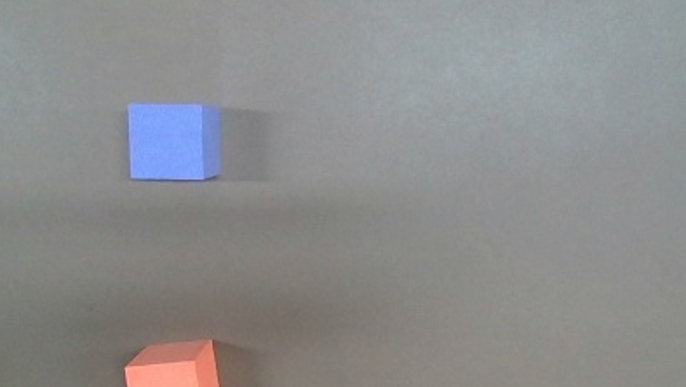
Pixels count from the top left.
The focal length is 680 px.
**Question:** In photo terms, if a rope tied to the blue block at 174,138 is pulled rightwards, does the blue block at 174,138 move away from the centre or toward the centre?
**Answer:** toward the centre

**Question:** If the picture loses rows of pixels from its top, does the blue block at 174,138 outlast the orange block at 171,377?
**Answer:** no

